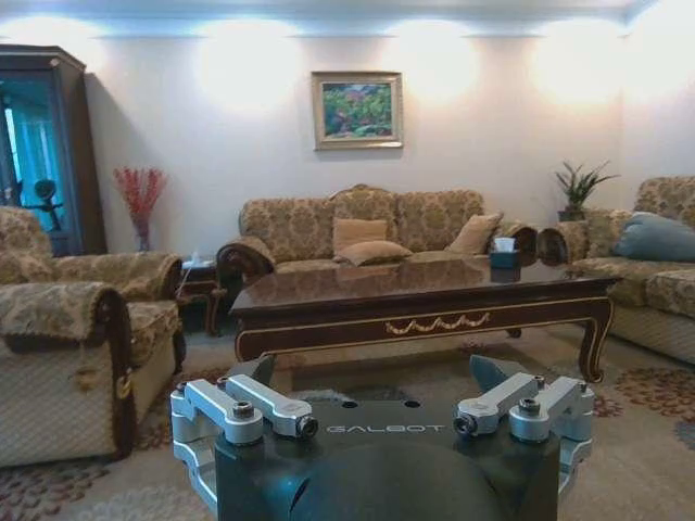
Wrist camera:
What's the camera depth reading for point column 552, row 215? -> 421 cm.
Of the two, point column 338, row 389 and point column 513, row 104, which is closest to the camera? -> Point column 338, row 389.
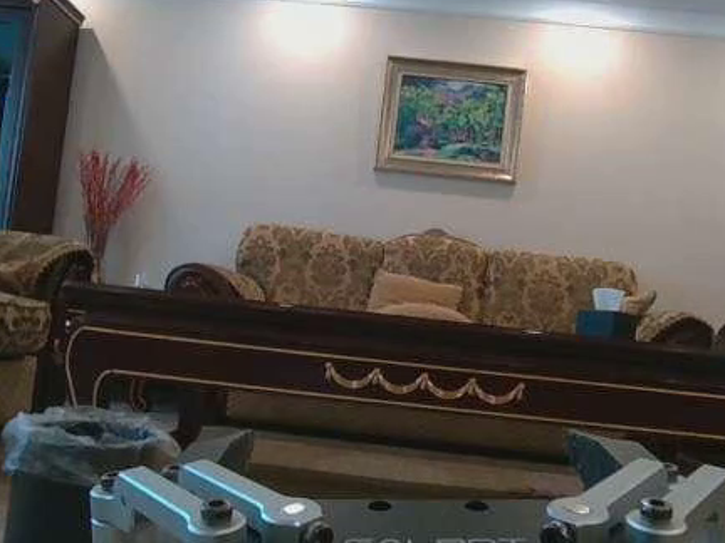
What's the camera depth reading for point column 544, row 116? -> 380 cm.
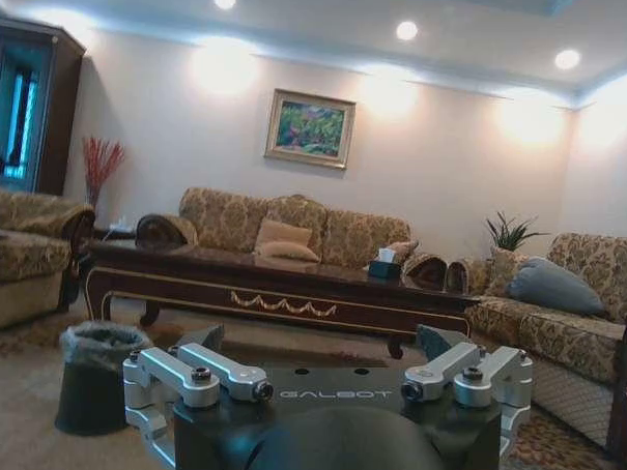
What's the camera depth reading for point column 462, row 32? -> 353 cm.
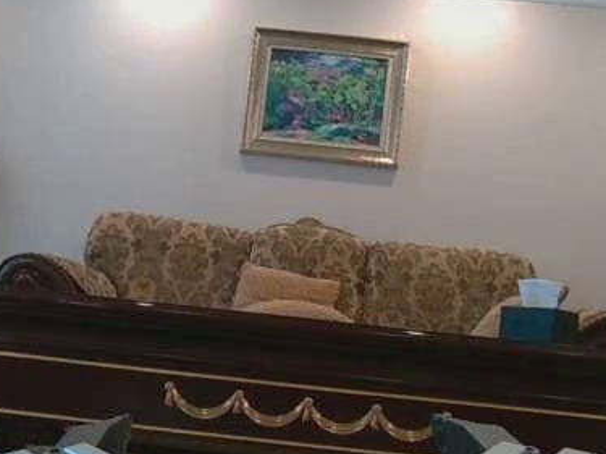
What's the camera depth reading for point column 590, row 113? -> 347 cm.
